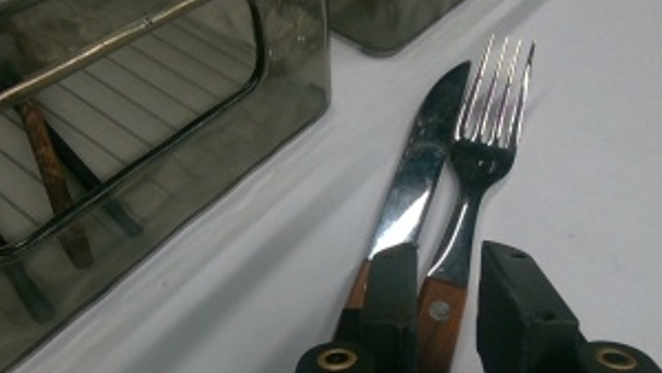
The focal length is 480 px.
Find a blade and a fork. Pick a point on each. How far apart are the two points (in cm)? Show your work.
Blade: at (433, 124), depth ≈ 17.9 cm
Fork: at (484, 148), depth ≈ 17.7 cm
Difference in the image plane ≈ 2.1 cm
Depth difference = 17.9 - 17.7 = 0.2 cm
Total distance = √(difference in the image plane² + depth difference²) = √(2.1² + 0.2²) = 2.1 cm
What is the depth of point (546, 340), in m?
0.07
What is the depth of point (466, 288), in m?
0.14
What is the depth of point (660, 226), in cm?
16.8
